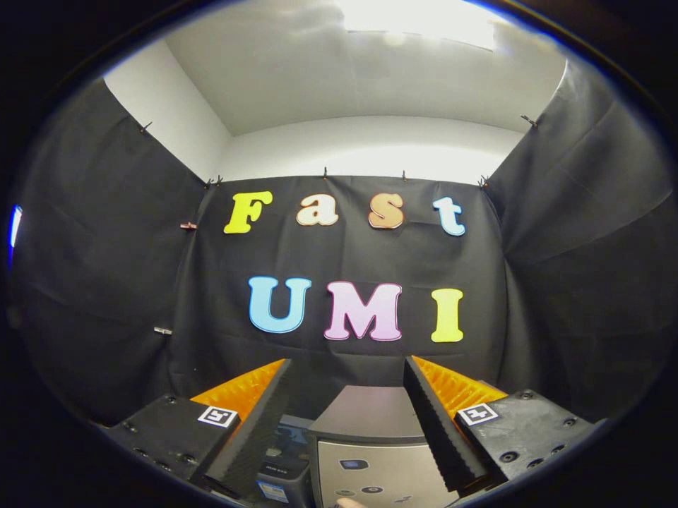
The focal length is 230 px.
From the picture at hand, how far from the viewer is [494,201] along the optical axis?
1.166 meters

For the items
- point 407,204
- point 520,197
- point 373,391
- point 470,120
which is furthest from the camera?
point 470,120

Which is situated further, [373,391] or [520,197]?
[520,197]

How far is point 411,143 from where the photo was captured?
2.039 m

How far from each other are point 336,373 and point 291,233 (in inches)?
33.08

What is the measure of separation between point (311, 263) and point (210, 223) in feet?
2.417

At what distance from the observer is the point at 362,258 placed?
114.1cm

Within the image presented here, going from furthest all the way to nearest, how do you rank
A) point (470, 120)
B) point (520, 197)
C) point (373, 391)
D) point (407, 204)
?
point (470, 120) → point (407, 204) → point (520, 197) → point (373, 391)

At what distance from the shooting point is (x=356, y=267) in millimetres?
1119

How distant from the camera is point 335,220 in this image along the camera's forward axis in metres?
1.261

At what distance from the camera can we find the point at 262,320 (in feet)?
3.291

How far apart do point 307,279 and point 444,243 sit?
0.740m

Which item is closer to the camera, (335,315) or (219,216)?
(335,315)

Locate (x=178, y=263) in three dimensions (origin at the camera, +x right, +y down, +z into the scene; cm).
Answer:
(-94.1, 5.1, 111.6)

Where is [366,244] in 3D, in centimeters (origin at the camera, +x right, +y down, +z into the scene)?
(13.9, -5.7, 117.8)

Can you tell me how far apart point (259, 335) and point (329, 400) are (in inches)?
18.37

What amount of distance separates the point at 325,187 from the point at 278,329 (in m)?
0.985

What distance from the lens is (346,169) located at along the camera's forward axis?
1525 mm

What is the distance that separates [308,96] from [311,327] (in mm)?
2728

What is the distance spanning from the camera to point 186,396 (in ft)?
2.531

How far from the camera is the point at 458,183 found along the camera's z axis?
1.347m

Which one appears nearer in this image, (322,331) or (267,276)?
(322,331)

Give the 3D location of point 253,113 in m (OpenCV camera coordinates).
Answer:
(-1.090, -2.018, 2.215)
